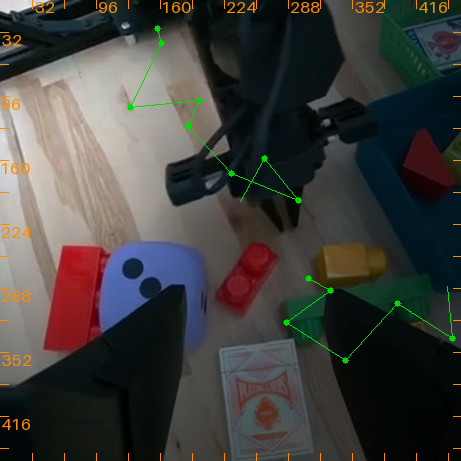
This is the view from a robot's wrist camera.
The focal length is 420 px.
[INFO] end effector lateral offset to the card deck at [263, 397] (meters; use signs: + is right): 0.03
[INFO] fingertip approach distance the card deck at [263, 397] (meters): 0.18
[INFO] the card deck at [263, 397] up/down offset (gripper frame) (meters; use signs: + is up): -0.19
